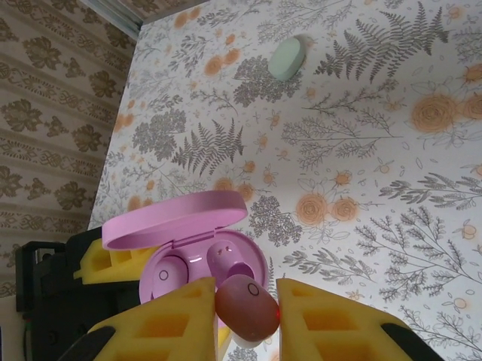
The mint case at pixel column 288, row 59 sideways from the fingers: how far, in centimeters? right 6.6 cm
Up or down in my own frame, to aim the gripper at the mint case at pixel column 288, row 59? up
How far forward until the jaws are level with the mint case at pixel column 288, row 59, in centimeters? 38.1 cm
